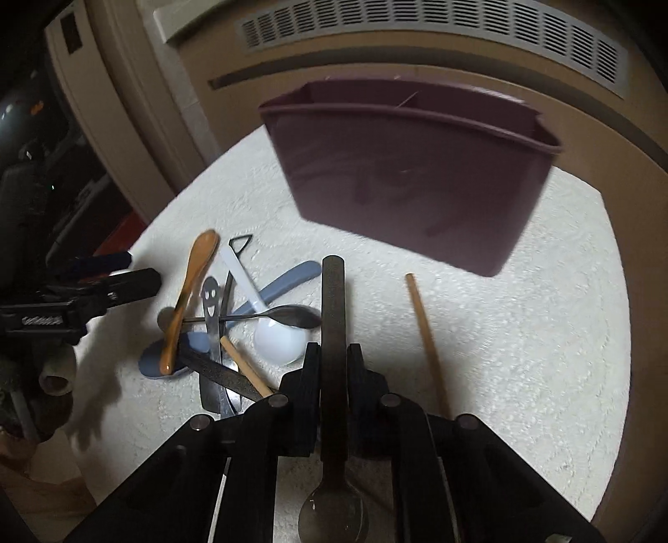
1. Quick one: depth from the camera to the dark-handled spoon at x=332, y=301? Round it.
0.12 metres
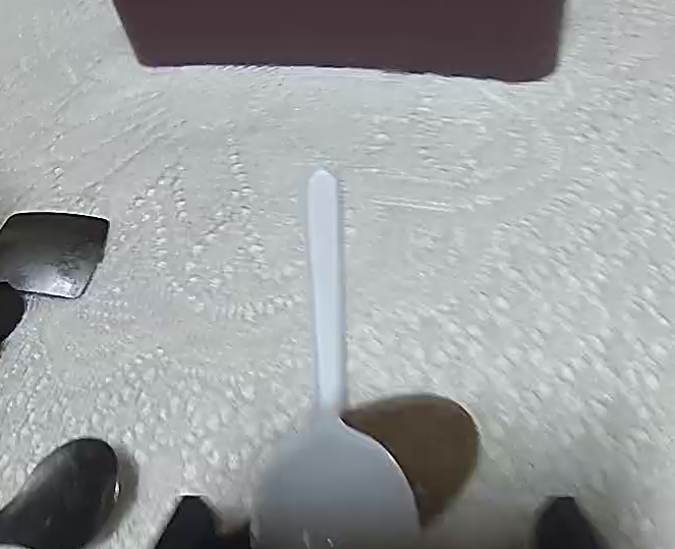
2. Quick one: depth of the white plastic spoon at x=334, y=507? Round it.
0.12 metres
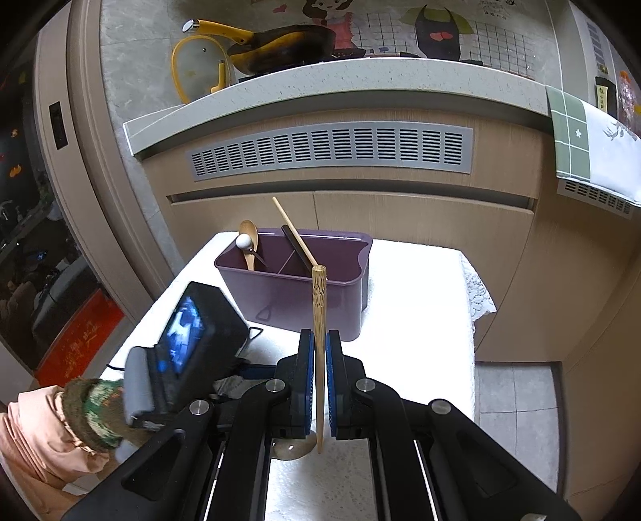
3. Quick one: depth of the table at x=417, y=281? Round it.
0.37 metres
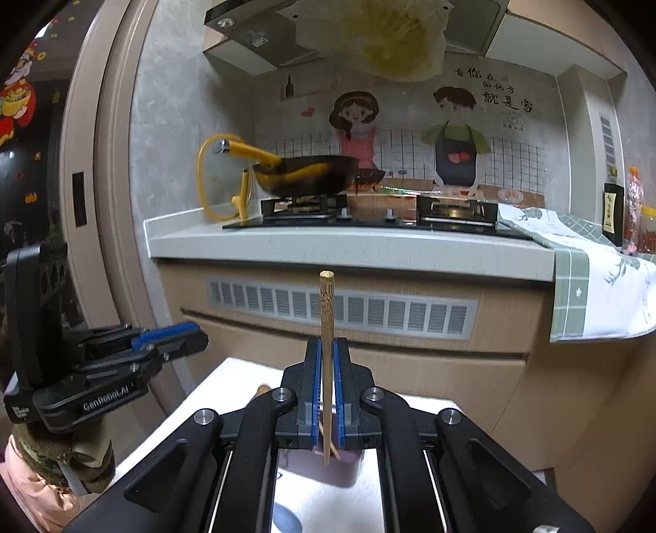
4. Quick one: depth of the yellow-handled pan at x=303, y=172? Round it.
0.58 metres
